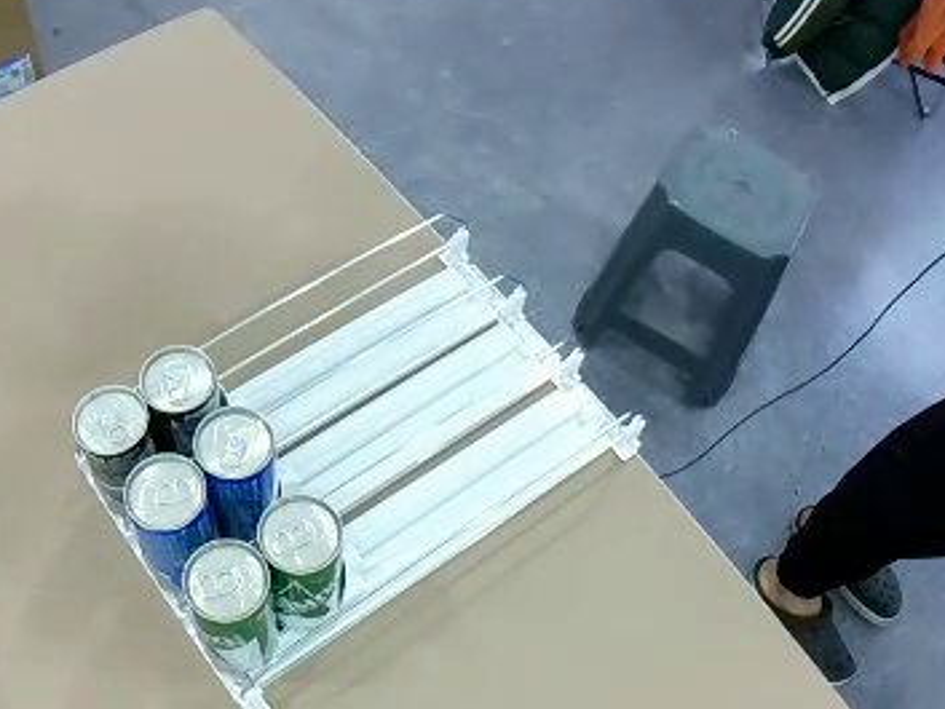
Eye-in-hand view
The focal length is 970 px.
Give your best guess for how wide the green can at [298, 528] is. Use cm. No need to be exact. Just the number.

4

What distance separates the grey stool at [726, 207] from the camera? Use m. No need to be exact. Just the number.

1.51

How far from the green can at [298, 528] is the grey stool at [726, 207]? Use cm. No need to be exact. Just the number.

123

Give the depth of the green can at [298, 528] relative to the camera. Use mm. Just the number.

577

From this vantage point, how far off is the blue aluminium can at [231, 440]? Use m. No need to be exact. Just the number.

0.60

